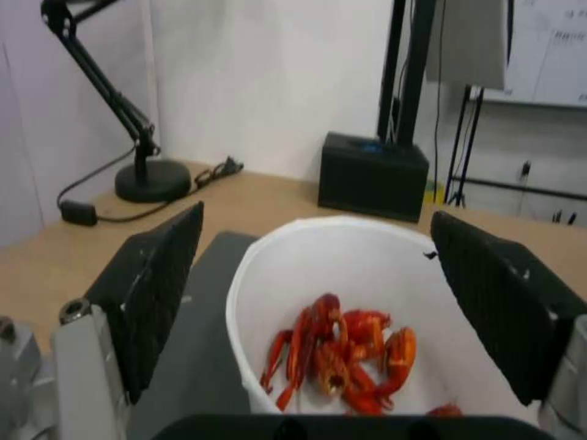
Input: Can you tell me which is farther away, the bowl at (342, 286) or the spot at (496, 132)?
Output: spot at (496, 132)
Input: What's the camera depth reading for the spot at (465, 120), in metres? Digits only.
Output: 2.59
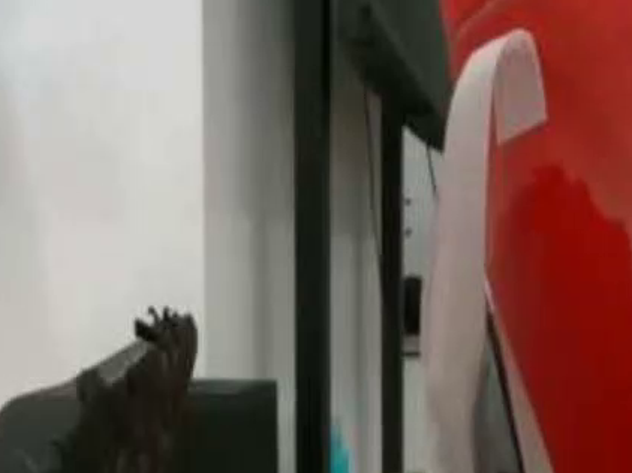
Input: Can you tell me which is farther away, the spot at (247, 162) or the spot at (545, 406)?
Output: spot at (247, 162)
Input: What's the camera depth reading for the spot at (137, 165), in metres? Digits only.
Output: 0.96
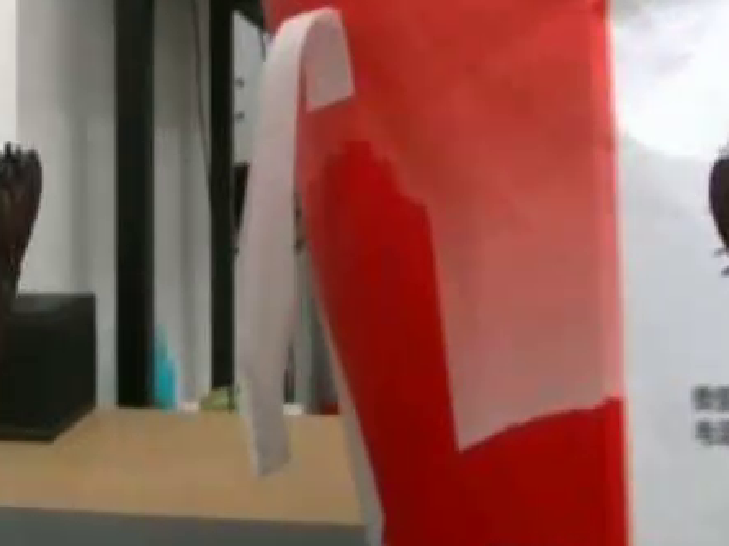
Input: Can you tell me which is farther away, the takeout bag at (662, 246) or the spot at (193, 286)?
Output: spot at (193, 286)
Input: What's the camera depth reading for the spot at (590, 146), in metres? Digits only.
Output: 0.20
